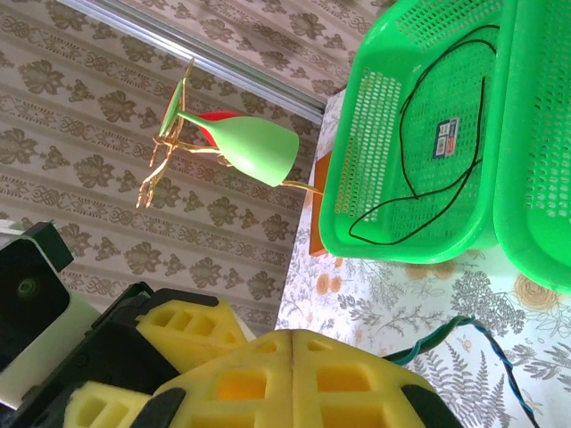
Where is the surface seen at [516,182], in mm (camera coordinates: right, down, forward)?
(182, -25, 276)

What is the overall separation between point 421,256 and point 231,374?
29.2 cm

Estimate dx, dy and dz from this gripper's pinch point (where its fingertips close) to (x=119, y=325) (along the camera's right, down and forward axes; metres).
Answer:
(-0.082, 0.018, 0.073)

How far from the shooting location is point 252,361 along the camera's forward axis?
2.86 inches

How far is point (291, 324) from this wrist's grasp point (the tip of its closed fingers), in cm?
62.1

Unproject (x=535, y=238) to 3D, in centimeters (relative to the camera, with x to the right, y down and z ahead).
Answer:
(18.6, 1.9, 25.8)

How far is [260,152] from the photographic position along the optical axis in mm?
450

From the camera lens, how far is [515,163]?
0.914ft

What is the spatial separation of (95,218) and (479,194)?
2.161 ft

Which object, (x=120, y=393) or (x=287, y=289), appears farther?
(x=287, y=289)

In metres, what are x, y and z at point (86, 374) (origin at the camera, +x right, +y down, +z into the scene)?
(-0.090, 0.071, 0.154)

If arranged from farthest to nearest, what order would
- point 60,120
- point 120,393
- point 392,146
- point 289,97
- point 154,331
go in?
point 289,97 > point 60,120 > point 392,146 > point 154,331 > point 120,393

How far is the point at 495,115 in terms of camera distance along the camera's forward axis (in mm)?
300

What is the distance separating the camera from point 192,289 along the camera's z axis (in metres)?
0.750

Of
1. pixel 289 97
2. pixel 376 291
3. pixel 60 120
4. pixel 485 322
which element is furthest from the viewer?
pixel 289 97

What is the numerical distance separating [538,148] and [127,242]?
0.682 metres

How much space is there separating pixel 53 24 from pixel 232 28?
340mm

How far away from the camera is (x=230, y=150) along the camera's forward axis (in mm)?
452

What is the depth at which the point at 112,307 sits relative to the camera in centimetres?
18.7

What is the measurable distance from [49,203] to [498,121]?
0.716 meters

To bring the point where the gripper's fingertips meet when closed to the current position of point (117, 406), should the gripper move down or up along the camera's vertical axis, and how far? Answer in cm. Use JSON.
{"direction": "down", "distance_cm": 3.4}

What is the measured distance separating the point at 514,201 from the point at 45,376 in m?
0.321

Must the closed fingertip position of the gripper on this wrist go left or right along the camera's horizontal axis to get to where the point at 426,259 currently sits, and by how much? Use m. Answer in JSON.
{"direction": "right", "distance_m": 0.128}

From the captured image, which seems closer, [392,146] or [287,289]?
[392,146]

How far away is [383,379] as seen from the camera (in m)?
0.065

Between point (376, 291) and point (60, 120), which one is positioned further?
point (60, 120)

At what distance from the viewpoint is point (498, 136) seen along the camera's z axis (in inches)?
11.53
